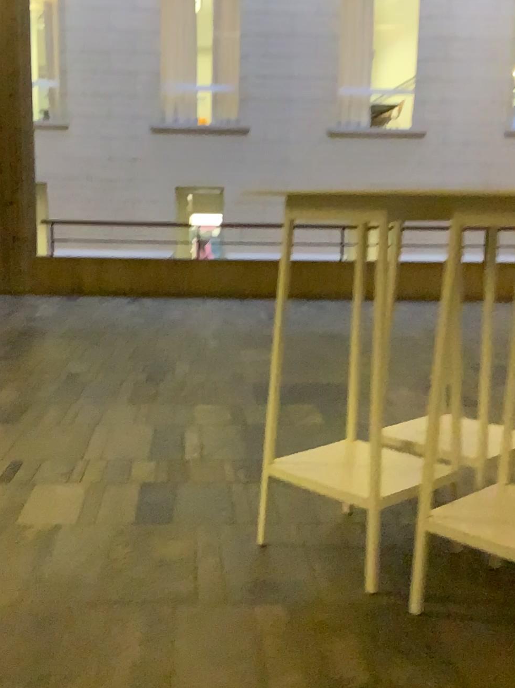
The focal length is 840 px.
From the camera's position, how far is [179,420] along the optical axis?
4390mm

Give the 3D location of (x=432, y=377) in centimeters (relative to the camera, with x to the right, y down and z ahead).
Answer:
(49, 9, 235)

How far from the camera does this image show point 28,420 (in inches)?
171

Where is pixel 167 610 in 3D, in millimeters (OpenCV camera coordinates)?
(-257, 759, 2388)

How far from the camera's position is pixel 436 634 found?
7.53 ft

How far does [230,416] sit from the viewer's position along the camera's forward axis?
4487 millimetres

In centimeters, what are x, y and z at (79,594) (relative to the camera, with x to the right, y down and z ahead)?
(-52, 74, 246)

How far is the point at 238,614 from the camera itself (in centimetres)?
238

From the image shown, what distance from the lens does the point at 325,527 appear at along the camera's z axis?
3.04 meters

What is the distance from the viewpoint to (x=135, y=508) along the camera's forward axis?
10.4 feet

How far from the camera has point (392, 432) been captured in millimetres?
2998

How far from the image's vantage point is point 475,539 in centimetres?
227
